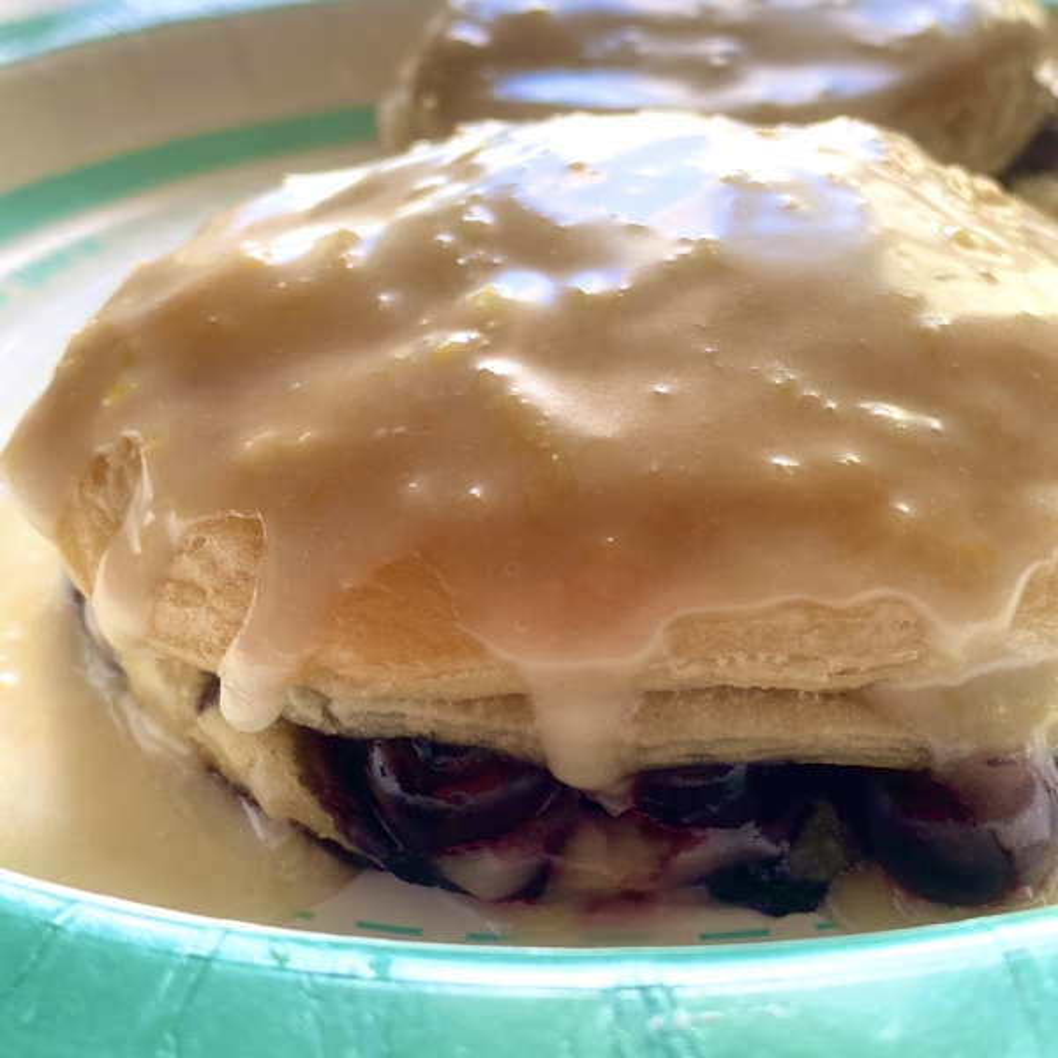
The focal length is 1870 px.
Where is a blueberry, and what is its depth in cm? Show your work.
Location: (452, 792)
Edge pixels: (367, 785), (549, 799)
Apparent span = sqrt((549 - 367)^2 + (799 - 785)^2) = 183 px
True span ≈ 1.4 cm
Depth = focal length * true span / apparent span = 1870 * 1.4 / 183 = 14.3 cm
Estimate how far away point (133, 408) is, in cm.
15.3
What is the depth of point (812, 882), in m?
0.145
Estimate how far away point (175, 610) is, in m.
0.149
